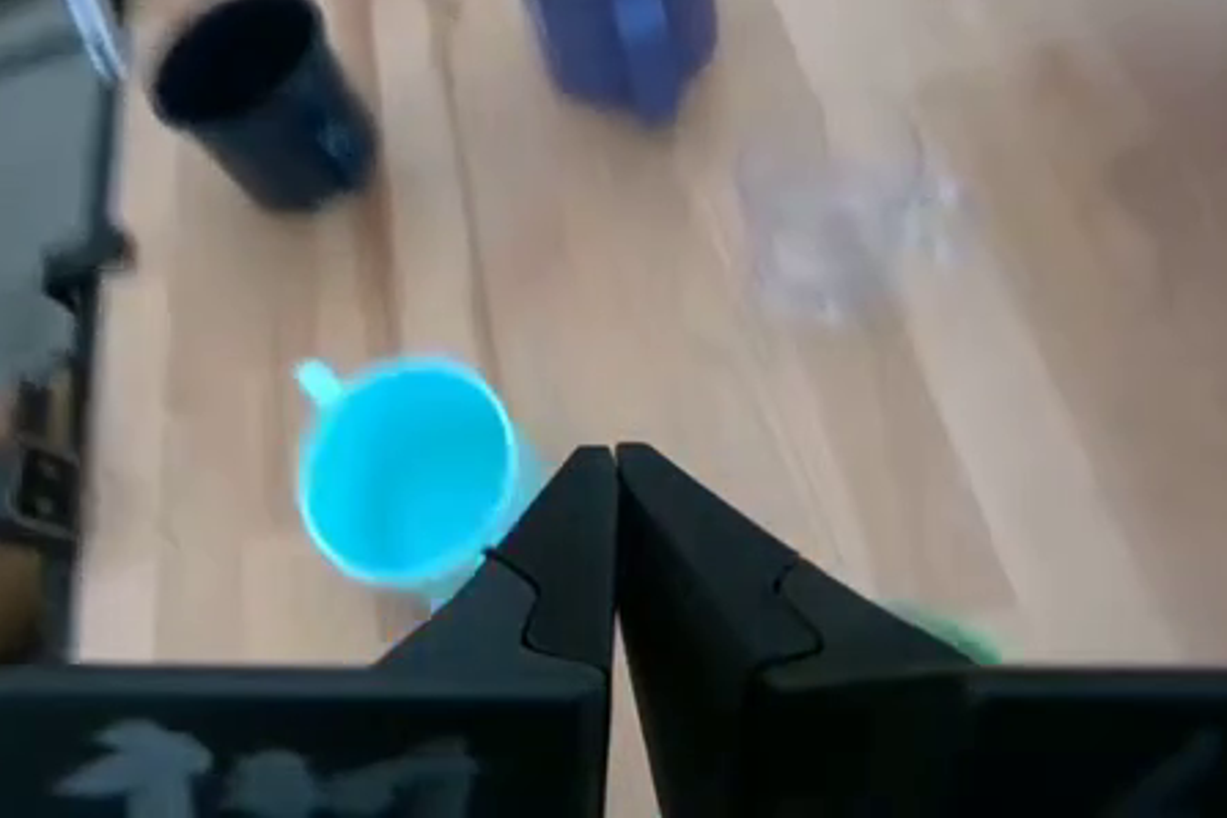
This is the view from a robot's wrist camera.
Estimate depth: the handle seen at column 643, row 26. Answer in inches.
Looks like 15.9 in.
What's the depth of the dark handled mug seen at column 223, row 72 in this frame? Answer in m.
About 0.493 m.
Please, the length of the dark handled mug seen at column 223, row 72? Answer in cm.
around 11.9 cm
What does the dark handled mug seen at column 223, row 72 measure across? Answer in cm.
Just about 7.8 cm.
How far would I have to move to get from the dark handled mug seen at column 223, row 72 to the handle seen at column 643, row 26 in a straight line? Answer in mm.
239 mm
